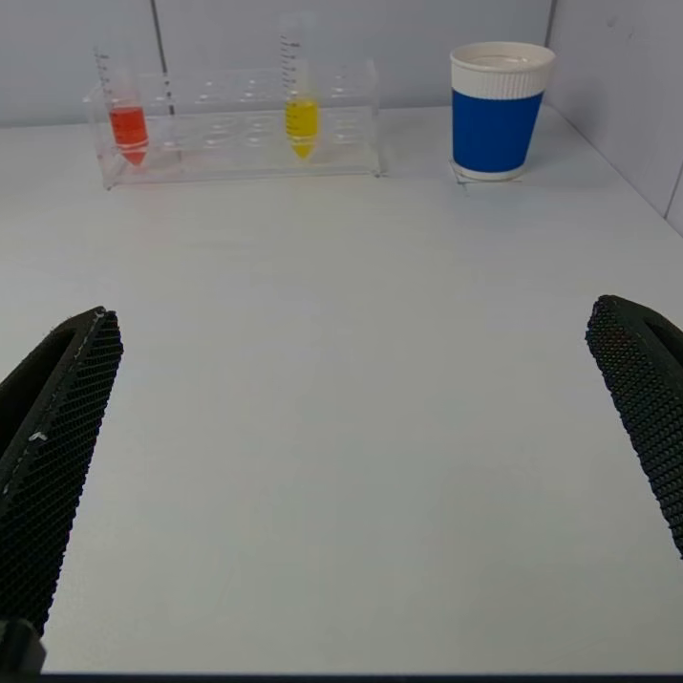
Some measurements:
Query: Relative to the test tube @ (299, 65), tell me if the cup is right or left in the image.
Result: right
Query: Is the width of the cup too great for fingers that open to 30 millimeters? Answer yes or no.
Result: yes
